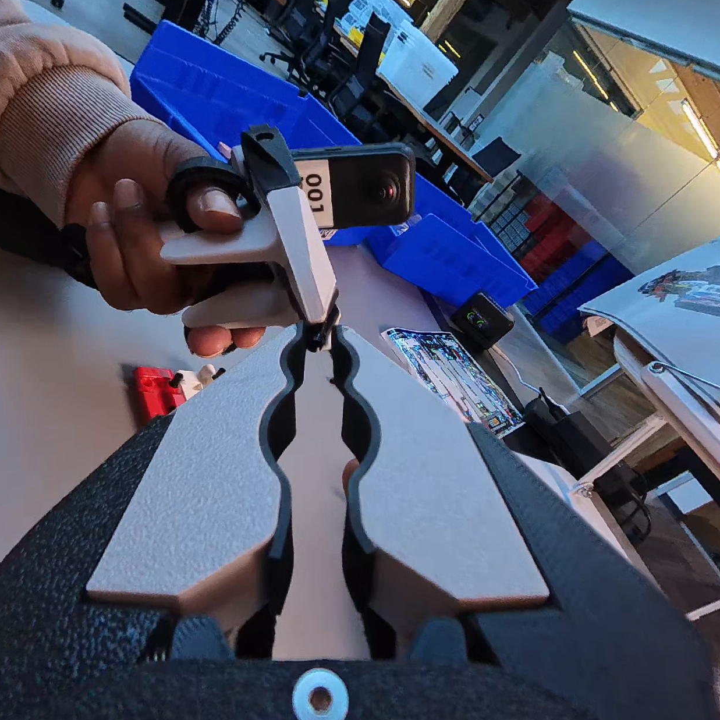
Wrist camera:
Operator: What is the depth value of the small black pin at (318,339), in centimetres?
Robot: 15.0
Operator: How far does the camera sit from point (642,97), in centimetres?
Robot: 491.3
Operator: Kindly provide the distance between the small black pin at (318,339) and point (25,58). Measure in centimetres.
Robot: 22.2
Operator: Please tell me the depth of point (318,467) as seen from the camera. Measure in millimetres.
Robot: 310
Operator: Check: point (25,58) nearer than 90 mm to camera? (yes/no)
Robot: No.
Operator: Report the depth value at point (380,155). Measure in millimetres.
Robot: 267
